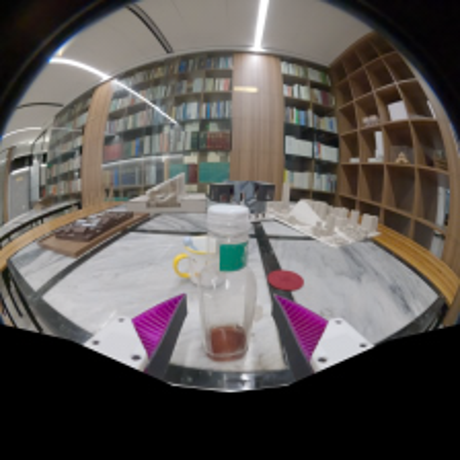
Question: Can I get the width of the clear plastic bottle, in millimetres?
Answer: The clear plastic bottle has a width of 56 millimeters.

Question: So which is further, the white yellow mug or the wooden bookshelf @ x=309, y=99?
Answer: Of the white yellow mug and the wooden bookshelf @ x=309, y=99, the one farther from the camera is the wooden bookshelf.

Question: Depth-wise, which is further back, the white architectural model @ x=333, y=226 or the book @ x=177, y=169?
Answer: In this photo, of the white architectural model @ x=333, y=226 and the book @ x=177, y=169, the more distant one is the book.

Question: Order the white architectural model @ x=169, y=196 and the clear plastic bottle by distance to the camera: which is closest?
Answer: For the white architectural model @ x=169, y=196 versus the clear plastic bottle, closer to the camera is the clear plastic bottle.

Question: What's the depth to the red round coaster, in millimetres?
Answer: Seen from the camera, the red round coaster lies at a depth of 409 millimeters.

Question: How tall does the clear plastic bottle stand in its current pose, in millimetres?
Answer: The clear plastic bottle stands 204 millimeters high.

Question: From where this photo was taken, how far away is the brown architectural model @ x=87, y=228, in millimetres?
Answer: The depth at the brown architectural model @ x=87, y=228 is 559 millimeters.

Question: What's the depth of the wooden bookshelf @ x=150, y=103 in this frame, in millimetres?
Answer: As far as I can tell, the wooden bookshelf @ x=150, y=103 is 2136 millimeters from the camera.

